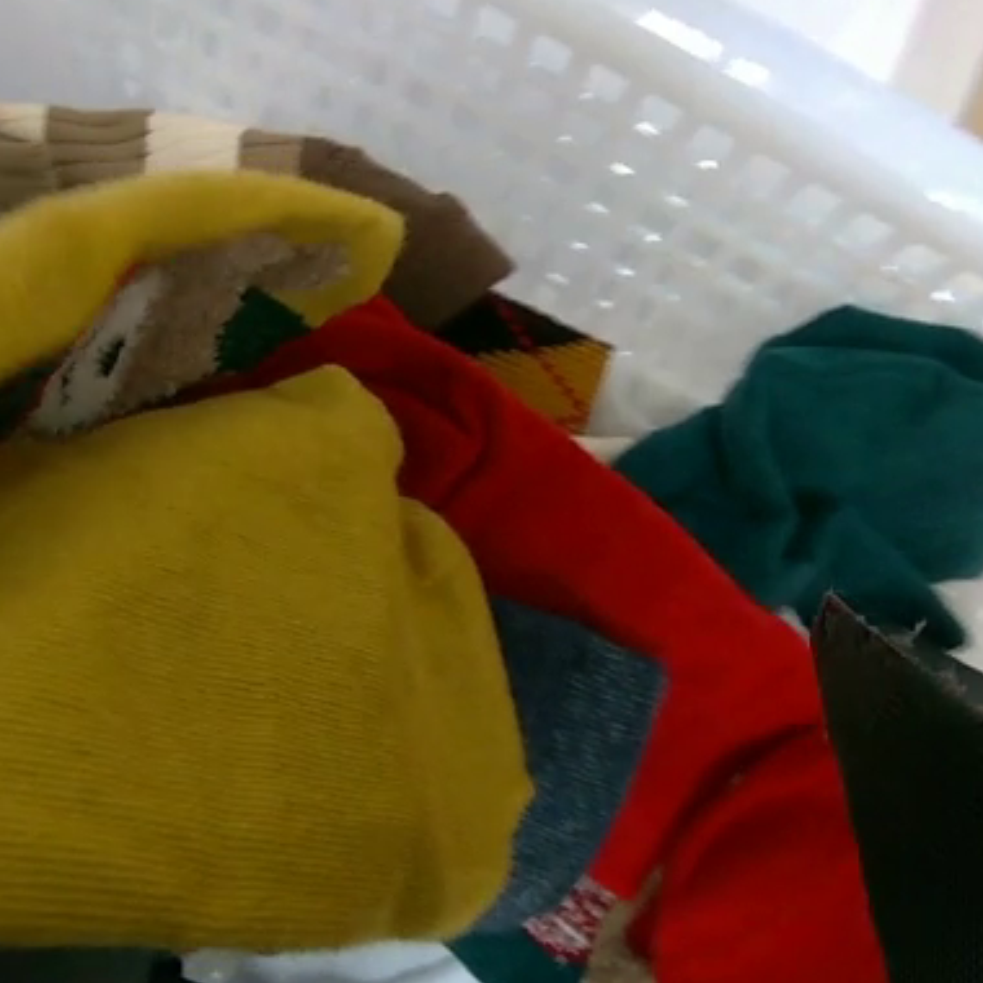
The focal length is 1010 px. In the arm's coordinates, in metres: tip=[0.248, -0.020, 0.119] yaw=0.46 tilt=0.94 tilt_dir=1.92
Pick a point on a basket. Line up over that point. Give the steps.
Basket: pixel (697, 182)
Going straight down, the gripper lands at: (483, 613)
Gap right in the picture ≈ 0.038 m
Gap up in the picture ≈ 0.076 m
Picture right, in the arm's axes = (cos(yaw), sin(yaw)) = (cos(0.46), sin(0.46)) = (0.896, 0.444)
Picture up, in the arm's axes = (-sin(yaw), cos(yaw)) = (-0.444, 0.896)
Move = gap right · picture right + gap up · picture up = 0.038 · (0.896, 0.444) + 0.076 · (-0.444, 0.896) = (0.000, 0.085) m
Target = tip + move = (0.248, -0.020) + (0.000, 0.085) = (0.248, 0.065) m
Length of the move = √(0.000² + 0.085²) = 0.085 m
Lined up before the move (within 0.02 m)? 0.085 ≥ 0.02, so no
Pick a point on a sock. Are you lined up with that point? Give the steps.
Sock: pixel (862, 464)
Going straight down, the gripper lands at: (483, 613)
Gap right in the picture ≈ 0.078 m
Gap up in the picture ≈ 0.028 m
Picture right, in the arm's axes = (cos(yaw), sin(yaw)) = (cos(0.46), sin(0.46)) = (0.896, 0.444)
Picture up, in the arm's axes = (-sin(yaw), cos(yaw)) = (-0.444, 0.896)
Move = gap right · picture right + gap up · picture up = 0.078 · (0.896, 0.444) + 0.028 · (-0.444, 0.896) = (0.057, 0.060) m
Target = tip + move = (0.248, -0.020) + (0.057, 0.060) = (0.305, 0.040) m
Length of the move = √(0.057² + 0.060²) = 0.083 m
Lined up (within 0.02 m)? 0.083 ≥ 0.02, so no
